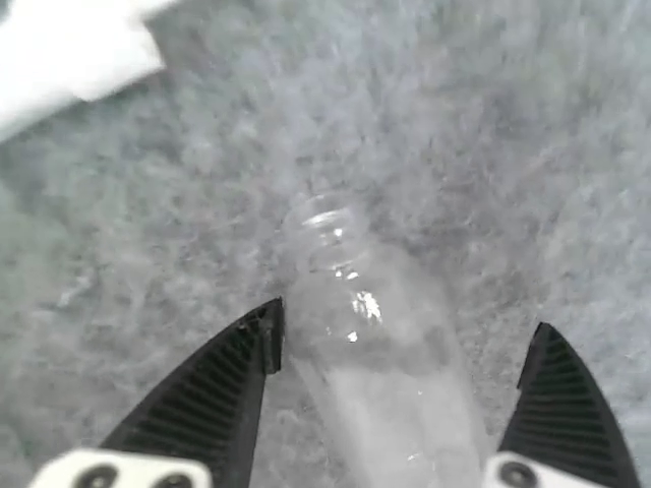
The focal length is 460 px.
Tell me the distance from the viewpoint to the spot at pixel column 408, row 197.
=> 0.143 m
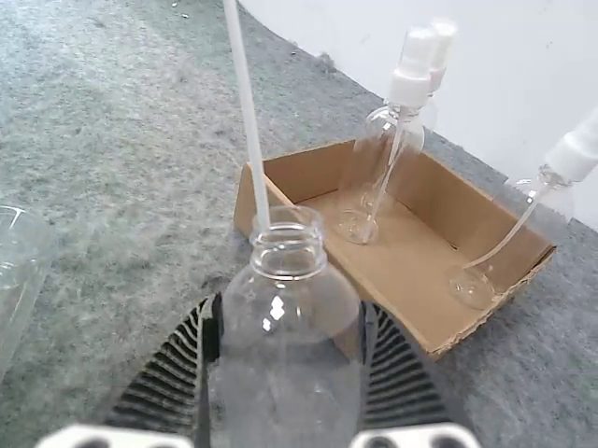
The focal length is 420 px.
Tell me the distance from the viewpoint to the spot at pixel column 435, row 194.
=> 0.393 m
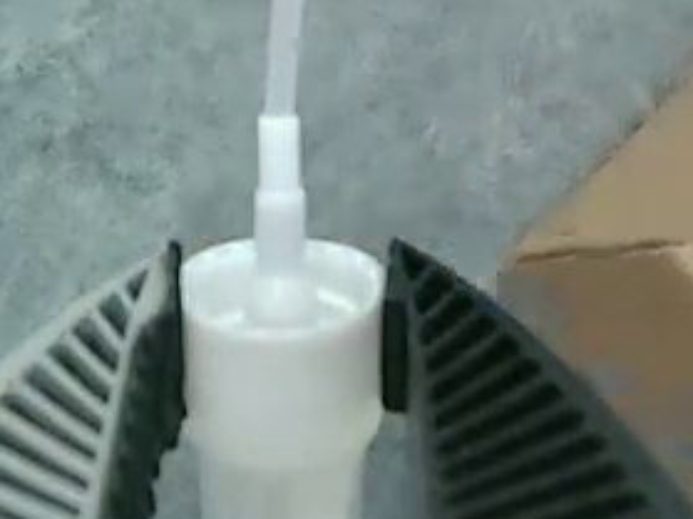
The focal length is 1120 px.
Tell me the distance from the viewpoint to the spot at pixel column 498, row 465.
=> 0.102 m
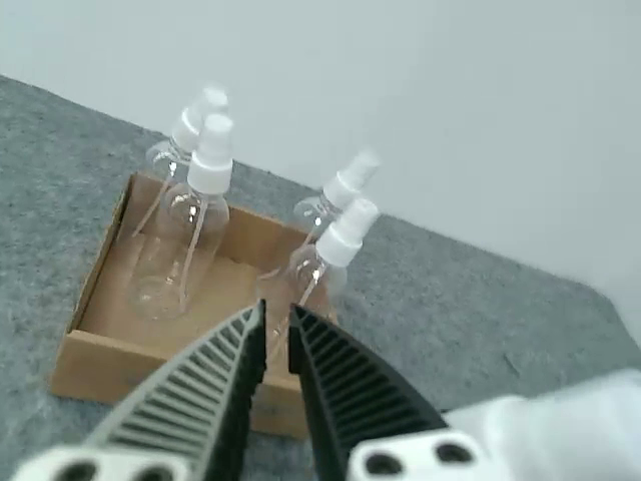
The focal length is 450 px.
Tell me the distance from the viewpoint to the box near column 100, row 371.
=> 0.290 m
